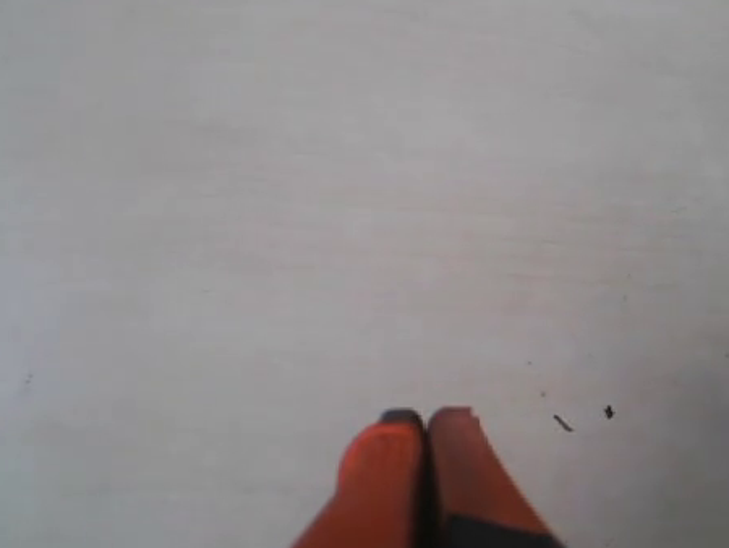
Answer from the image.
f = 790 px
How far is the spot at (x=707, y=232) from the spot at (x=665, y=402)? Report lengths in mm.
The segment joining the spot at (x=707, y=232) and the spot at (x=665, y=402) has a length of 64 mm.

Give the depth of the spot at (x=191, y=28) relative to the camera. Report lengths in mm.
From where the picture was taken, the spot at (x=191, y=28) is about 259 mm away.

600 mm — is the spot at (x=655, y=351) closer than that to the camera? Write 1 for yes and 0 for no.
1

